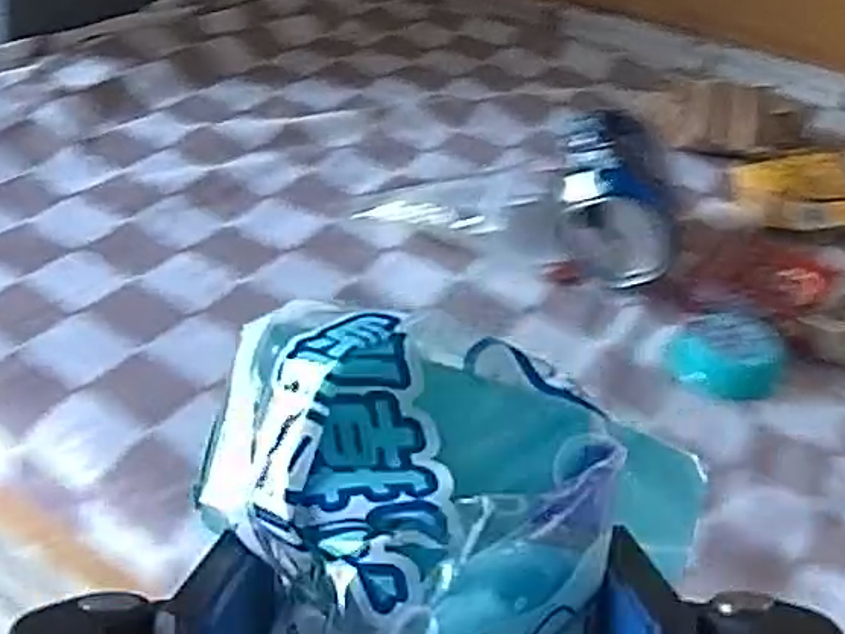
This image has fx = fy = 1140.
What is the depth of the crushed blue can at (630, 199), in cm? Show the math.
Real span: about 5.7 cm
Endpoints: (561, 199), (675, 199)
Apparent span = 675 - 561 = 114 px
Depth = focal length * real span / apparent span = 1140 * 5.7 / 114 = 57.0 cm
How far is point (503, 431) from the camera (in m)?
0.136
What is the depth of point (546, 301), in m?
0.548
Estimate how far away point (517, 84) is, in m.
0.787
